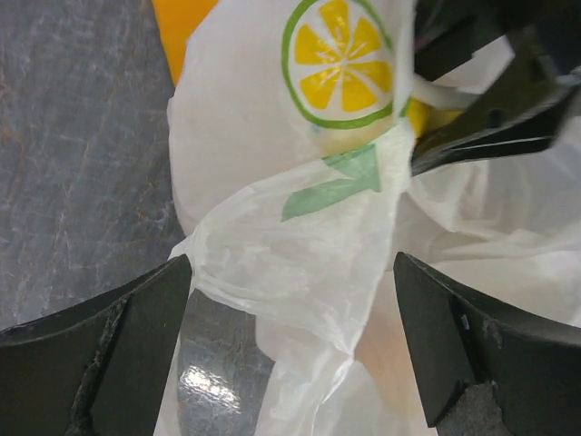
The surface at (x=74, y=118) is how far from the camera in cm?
34.7 centimetres.
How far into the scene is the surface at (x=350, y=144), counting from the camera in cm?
16.2 centimetres.
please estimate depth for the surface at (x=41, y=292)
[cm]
32.2 centimetres.
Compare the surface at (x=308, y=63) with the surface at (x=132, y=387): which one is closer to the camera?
The surface at (x=132, y=387).
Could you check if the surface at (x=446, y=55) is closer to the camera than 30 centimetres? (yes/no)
Yes.
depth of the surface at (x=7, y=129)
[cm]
33.3 centimetres.
